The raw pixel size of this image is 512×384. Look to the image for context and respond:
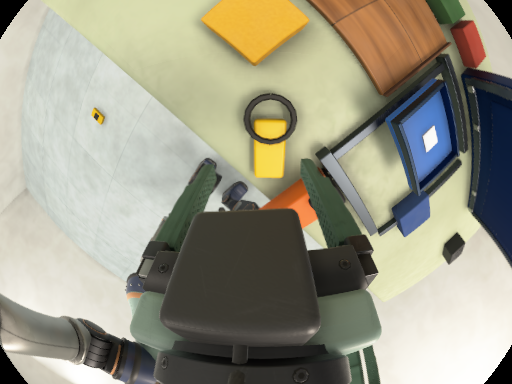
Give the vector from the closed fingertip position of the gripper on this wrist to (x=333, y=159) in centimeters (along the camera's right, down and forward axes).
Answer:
(12.2, -3.0, 9.9)

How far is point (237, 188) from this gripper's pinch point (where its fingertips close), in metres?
0.988

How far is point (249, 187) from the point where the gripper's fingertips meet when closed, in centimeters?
103.8

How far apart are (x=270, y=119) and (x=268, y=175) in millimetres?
93

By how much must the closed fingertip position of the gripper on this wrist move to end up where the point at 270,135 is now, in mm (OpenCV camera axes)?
(20, -63, 94)

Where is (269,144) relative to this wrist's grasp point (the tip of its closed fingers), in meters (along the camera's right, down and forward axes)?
(0.019, -0.050, 0.099)

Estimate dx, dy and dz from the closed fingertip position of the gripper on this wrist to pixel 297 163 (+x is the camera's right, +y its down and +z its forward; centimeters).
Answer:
(7.1, -2.8, 13.7)

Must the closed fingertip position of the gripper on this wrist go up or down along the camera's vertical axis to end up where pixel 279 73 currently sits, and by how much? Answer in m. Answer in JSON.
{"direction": "up", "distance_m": 0.153}

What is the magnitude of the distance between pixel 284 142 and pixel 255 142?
0.147 feet

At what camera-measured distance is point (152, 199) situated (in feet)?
4.202

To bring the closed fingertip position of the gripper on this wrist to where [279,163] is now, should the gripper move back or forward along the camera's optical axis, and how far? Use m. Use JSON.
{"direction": "forward", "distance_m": 0.119}

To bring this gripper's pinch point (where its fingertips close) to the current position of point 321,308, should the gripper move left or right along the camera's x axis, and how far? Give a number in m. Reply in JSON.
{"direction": "right", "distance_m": 0.018}

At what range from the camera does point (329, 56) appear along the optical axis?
0.202 m

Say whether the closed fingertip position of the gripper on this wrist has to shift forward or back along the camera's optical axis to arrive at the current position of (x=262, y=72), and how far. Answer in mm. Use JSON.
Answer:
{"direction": "forward", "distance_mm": 56}

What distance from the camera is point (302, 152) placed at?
293 mm

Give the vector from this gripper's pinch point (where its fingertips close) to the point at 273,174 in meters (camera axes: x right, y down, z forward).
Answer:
(0.028, -0.007, 0.130)

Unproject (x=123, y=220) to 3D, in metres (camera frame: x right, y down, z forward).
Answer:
(-1.320, 0.284, 1.438)

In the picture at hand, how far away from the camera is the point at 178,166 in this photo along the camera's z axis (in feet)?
3.683

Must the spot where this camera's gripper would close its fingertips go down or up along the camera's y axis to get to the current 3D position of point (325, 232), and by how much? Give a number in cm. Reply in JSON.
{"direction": "down", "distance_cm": 4.6}

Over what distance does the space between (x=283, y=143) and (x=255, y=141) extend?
1.70 inches
